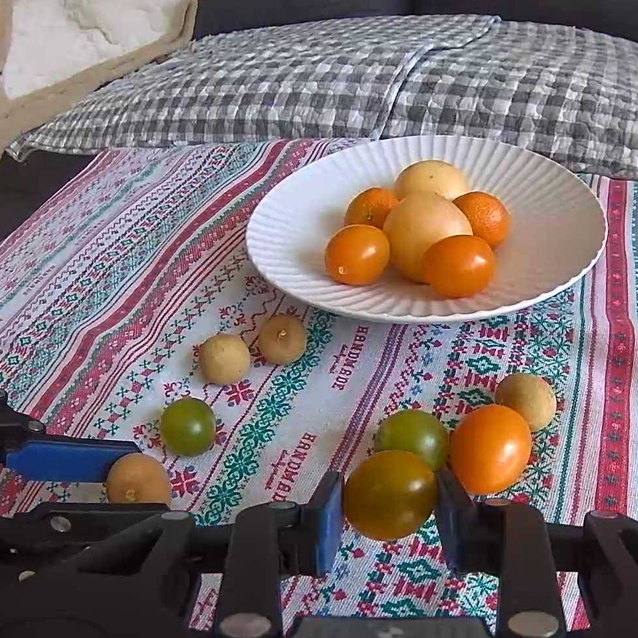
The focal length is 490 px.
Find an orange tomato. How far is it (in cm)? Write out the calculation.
Pixel: (492, 438)
Endpoints: (450, 450), (530, 450)
Size in pixels = 530 - 450 = 80 px
True size ≈ 3.2 cm
Distance from the camera = focal length · true size / size in pixels = 490 · 3.2 / 80 = 19.6 cm
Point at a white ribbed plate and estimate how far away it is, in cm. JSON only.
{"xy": [554, 245], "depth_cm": 25.8}
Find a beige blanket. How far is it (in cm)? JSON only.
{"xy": [37, 41], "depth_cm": 75.8}
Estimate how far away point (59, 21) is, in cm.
81.6
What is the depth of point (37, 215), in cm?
44.6
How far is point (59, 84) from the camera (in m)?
0.734
